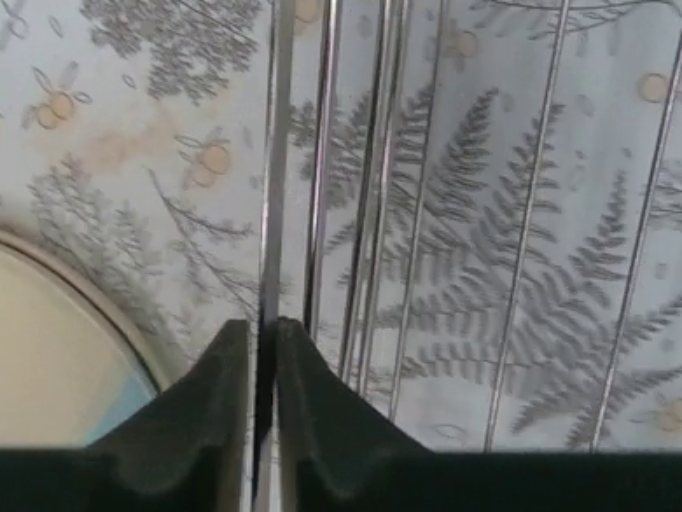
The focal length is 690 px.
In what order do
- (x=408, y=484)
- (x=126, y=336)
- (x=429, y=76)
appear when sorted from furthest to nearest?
(x=126, y=336) > (x=429, y=76) > (x=408, y=484)

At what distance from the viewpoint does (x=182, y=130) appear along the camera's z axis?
0.237 meters

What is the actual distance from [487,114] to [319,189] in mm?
59

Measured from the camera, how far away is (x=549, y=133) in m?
0.220

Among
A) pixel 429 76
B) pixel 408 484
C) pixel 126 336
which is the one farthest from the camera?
pixel 126 336

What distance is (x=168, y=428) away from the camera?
0.085m

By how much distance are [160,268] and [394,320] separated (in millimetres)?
88

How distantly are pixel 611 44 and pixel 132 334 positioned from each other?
0.612 feet

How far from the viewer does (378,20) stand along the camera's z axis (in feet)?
0.713

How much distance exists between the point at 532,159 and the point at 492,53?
0.036 metres

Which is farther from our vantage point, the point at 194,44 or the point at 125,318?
the point at 125,318

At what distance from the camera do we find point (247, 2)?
0.221 meters

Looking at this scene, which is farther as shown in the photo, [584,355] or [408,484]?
[584,355]

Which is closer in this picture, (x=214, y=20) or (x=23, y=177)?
(x=214, y=20)

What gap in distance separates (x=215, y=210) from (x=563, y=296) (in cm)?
12.2

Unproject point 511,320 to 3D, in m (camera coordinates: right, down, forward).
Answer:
(0.056, 0.022, 0.237)

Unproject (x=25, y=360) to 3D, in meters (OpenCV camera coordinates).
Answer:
(-0.123, 0.041, 0.256)

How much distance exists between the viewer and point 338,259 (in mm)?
242

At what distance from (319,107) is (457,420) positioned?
121 mm

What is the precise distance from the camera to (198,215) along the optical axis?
245 millimetres

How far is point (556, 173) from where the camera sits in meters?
0.223

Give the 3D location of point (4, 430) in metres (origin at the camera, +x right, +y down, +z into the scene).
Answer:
(-0.137, 0.071, 0.267)

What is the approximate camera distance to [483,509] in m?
0.034
